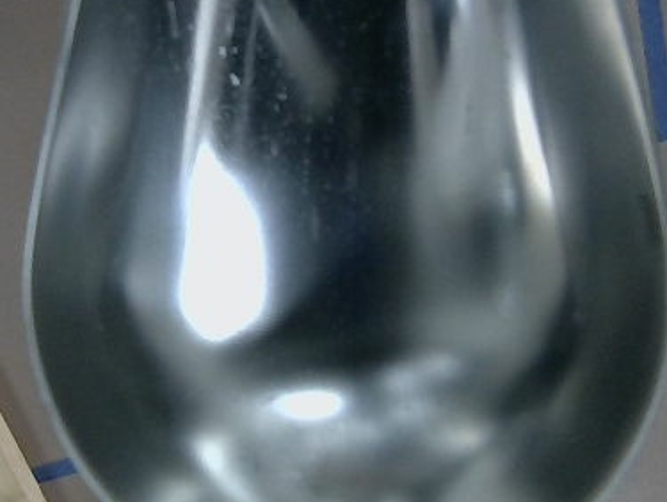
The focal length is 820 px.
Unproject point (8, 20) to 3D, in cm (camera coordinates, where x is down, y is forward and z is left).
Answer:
(-9.4, 32.5, 13.3)

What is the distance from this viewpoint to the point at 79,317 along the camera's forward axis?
0.18 m

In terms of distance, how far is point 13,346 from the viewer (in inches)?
14.93

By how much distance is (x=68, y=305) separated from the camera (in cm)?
18.4

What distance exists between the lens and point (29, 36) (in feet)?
1.08

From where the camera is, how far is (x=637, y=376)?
194mm

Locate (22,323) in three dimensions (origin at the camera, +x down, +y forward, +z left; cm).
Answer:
(3.3, 37.3, 14.4)

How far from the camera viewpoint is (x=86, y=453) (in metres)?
0.18

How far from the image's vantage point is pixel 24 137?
0.34 metres

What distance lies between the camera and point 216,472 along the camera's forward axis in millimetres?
179

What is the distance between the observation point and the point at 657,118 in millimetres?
390

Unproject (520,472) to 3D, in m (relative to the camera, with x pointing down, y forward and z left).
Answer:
(0.048, 0.185, -0.041)
